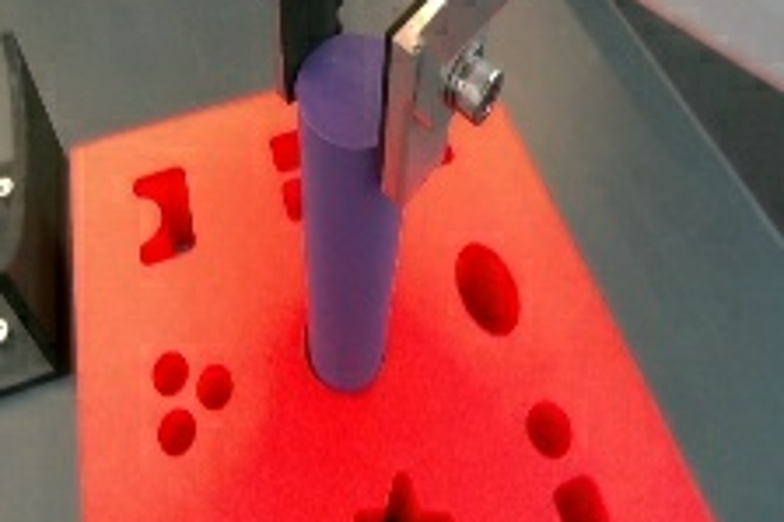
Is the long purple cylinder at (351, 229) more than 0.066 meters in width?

nope

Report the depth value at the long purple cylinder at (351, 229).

Estimated at 0.164 meters.

